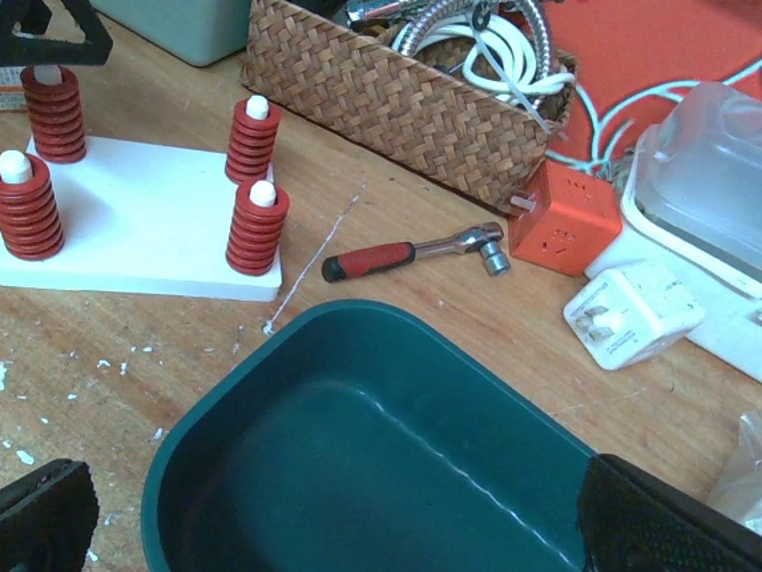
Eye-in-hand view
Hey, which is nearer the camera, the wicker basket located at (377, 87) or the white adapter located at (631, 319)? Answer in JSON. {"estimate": "white adapter"}
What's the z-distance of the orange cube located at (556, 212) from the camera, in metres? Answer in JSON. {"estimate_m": 0.373}
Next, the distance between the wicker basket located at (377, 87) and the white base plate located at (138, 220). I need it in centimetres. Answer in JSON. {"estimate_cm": 20.9}
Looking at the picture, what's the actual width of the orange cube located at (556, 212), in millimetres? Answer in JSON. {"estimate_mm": 63}
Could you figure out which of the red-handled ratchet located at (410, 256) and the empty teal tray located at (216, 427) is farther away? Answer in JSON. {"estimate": "red-handled ratchet"}
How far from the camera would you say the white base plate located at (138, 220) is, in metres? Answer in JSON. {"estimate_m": 0.316}
